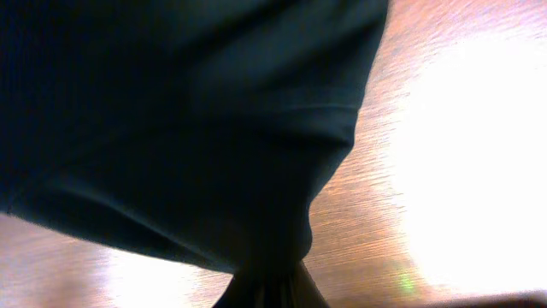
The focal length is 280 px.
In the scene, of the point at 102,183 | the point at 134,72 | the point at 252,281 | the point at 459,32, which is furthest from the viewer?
the point at 102,183

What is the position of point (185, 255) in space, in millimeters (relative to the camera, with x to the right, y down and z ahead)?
(-68, 81, 219)

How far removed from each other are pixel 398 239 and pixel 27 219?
0.951ft

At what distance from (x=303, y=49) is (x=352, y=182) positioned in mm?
88

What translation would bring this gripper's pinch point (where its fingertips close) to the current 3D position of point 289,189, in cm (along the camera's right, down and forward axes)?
(1.1, -1.2, 7.7)

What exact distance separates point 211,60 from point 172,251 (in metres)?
0.151

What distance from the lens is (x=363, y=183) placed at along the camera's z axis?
178 mm

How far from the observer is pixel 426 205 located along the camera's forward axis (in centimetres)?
17.9

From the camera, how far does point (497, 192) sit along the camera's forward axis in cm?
17.0

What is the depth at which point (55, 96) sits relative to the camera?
7.11 inches

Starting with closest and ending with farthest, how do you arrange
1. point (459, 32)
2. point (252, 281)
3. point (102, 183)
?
1. point (252, 281)
2. point (459, 32)
3. point (102, 183)

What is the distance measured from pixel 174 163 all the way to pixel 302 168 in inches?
3.37

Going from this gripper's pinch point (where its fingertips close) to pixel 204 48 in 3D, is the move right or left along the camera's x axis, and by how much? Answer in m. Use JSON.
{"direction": "left", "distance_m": 0.037}

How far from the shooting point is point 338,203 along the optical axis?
7.34 inches

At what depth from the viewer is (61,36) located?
16.6cm

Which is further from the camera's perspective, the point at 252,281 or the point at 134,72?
the point at 134,72

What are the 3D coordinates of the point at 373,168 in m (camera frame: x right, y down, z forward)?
(0.064, 0.009, 0.173)

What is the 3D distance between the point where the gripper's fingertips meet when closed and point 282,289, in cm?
3.3

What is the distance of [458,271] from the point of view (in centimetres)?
19.8

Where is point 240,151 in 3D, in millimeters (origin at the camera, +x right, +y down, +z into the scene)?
(-19, -1, 176)

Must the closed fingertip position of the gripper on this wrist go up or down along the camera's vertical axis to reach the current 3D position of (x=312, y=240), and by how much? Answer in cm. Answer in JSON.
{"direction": "down", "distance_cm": 2.9}

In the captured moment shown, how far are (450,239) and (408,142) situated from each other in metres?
0.081

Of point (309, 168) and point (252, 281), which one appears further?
point (309, 168)

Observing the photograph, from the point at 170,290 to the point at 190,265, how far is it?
41 millimetres

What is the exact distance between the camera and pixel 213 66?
0.521 ft

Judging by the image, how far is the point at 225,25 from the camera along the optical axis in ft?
0.487
